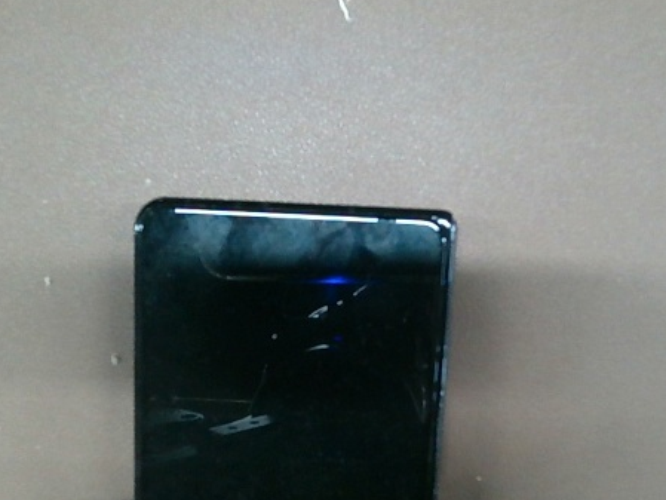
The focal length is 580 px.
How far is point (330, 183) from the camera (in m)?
0.134
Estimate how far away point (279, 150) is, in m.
0.133
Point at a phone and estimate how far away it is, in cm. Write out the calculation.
Location: (292, 321)
Endpoints: (136, 434), (438, 436)
Apparent size = sqrt((438 - 136)^2 + (436 - 434)^2) = 302 px
Real size ≈ 6.9 cm
Distance from the camera = focal length * real size / apparent size = 580 * 6.9 / 302 = 13.3 cm
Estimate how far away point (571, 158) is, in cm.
13.3
